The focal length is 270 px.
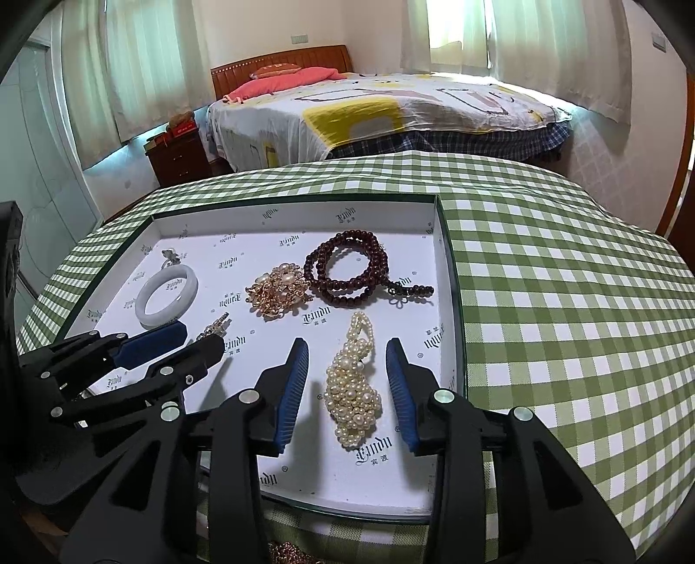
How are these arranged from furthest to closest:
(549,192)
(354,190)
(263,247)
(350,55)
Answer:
(350,55) > (549,192) > (354,190) > (263,247)

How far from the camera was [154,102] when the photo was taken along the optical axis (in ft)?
4.582

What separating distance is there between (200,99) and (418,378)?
2.508 meters

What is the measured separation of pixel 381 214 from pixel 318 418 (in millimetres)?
164

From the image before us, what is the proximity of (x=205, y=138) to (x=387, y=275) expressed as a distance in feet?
7.779

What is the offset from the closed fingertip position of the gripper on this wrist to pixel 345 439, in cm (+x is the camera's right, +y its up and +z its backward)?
(-0.2, -3.9, 1.9)

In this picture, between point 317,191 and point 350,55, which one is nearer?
point 317,191

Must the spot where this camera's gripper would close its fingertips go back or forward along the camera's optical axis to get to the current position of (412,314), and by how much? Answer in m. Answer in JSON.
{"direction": "forward", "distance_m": 0.036}

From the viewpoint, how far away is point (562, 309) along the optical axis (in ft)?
0.490

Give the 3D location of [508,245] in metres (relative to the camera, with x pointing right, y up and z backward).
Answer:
(0.140, 0.030, -0.204)

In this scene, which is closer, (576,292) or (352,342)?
(352,342)

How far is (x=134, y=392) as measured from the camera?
0.074m

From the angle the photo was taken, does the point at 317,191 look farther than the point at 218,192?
No

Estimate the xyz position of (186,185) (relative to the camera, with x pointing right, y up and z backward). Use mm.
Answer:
(-363, 213, -498)

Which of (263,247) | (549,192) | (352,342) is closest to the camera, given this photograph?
(352,342)

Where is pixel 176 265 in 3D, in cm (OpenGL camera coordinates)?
(-16.7, 1.4, -22.2)

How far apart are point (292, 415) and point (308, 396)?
0.058 m

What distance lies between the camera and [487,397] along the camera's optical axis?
12.1 cm

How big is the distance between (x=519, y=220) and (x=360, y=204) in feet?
0.526

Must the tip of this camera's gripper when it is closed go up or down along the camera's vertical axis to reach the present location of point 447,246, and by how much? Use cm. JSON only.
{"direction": "up", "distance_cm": 5.8}

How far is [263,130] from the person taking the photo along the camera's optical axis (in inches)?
23.79

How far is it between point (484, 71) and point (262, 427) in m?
1.890

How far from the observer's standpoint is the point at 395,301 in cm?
17.3

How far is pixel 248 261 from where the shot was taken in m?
0.222

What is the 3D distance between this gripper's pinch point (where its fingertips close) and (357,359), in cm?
0.5

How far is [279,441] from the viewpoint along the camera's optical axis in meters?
0.063

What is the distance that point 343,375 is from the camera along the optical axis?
0.121 meters
